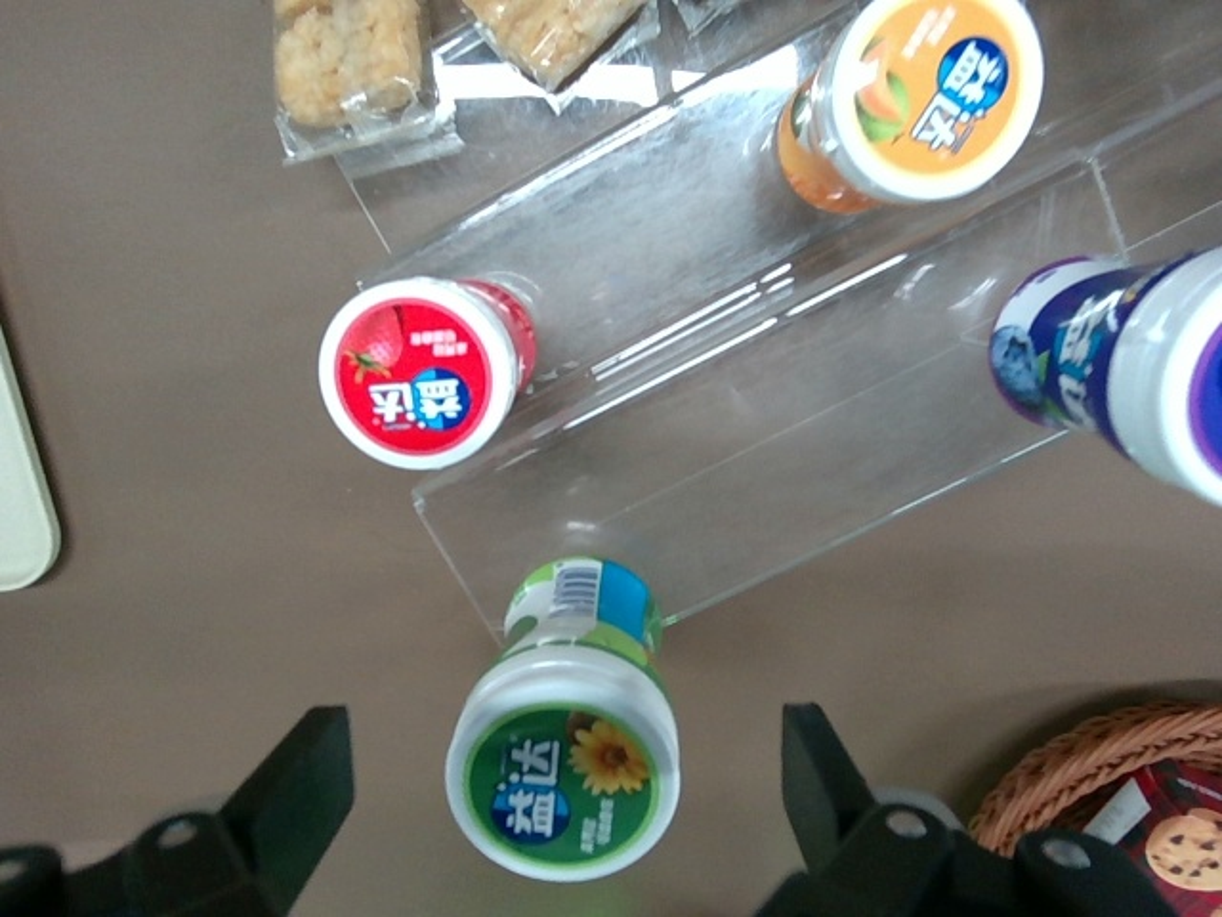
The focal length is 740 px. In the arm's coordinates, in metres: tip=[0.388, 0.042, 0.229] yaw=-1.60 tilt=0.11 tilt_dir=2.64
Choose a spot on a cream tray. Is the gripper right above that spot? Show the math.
Cream tray: pixel (21, 495)
Spot straight below the gripper: (579, 682)
Offset right in the picture ~ -0.329 m
Offset up in the picture ~ -0.013 m, ignoring height (the point only appears above the landing spot because of the viewpoint)
Picture right, in the arm's axes = (cos(yaw), sin(yaw)) = (cos(-1.60), sin(-1.60)) = (-0.029, -1.000)
Picture up, in the arm's axes = (-sin(yaw), cos(yaw)) = (1.000, -0.029)
Move = offset right * picture right + offset up * picture up = -0.329 * (-0.029, -1.000) + (-0.013) * (1.000, -0.029) = (-0.003, 0.329) m
Goal = tip + move = (0.388, 0.042) + (-0.003, 0.329) = (0.385, 0.371) m
Distance to move = sqrt((-0.003)**2 + 0.329**2) = 0.329 m
Lined up (within 0.02 m)? 0.329 >= 0.02, so no
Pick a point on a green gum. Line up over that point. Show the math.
Green gum: pixel (566, 761)
Spot straight below the gripper: (579, 682)
Offset right in the picture ~ -0.004 m
Offset up in the picture ~ -0.017 m
Picture right, in the arm's axes = (cos(yaw), sin(yaw)) = (cos(-1.60), sin(-1.60)) = (-0.029, -1.000)
Picture up, in the arm's axes = (-sin(yaw), cos(yaw)) = (1.000, -0.029)
Move = offset right * picture right + offset up * picture up = -0.004 * (-0.029, -1.000) + (-0.017) * (1.000, -0.029) = (-0.017, 0.004) m
Goal = tip + move = (0.388, 0.042) + (-0.017, 0.004) = (0.371, 0.046) m
Distance to move = sqrt((-0.017)**2 + 0.004**2) = 0.017 m
Lined up already (within 0.02 m)? 0.017 < 0.02, so yes
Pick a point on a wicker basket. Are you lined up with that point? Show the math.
Wicker basket: pixel (1110, 786)
Spot straight below the gripper: (579, 682)
Offset right in the picture ~ 0.248 m
Offset up in the picture ~ -0.168 m
Picture right, in the arm's axes = (cos(yaw), sin(yaw)) = (cos(-1.60), sin(-1.60)) = (-0.029, -1.000)
Picture up, in the arm's axes = (-sin(yaw), cos(yaw)) = (1.000, -0.029)
Move = offset right * picture right + offset up * picture up = 0.248 * (-0.029, -1.000) + (-0.168) * (1.000, -0.029) = (-0.175, -0.243) m
Goal = tip + move = (0.388, 0.042) + (-0.175, -0.243) = (0.213, -0.201) m
Distance to move = sqrt((-0.175)**2 + (-0.243)**2) = 0.299 m
Lined up (within 0.02 m)? 0.299 >= 0.02, so no
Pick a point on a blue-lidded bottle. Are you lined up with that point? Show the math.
Blue-lidded bottle: pixel (1129, 373)
Spot straight below the gripper: (579, 682)
Offset right in the picture ~ 0.118 m
Offset up in the picture ~ 0.066 m
Picture right, in the arm's axes = (cos(yaw), sin(yaw)) = (cos(-1.60), sin(-1.60)) = (-0.029, -1.000)
Picture up, in the arm's axes = (-sin(yaw), cos(yaw)) = (1.000, -0.029)
Move = offset right * picture right + offset up * picture up = 0.118 * (-0.029, -1.000) + 0.066 * (1.000, -0.029) = (0.063, -0.120) m
Goal = tip + move = (0.388, 0.042) + (0.063, -0.120) = (0.451, -0.078) m
Distance to move = sqrt(0.063**2 + (-0.120)**2) = 0.136 m
Lined up (within 0.02 m)? 0.136 >= 0.02, so no
